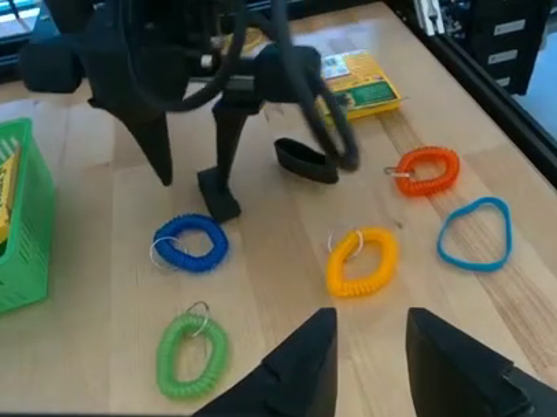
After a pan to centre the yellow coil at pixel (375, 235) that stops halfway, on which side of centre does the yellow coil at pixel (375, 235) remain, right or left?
right
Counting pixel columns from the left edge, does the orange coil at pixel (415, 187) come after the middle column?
yes
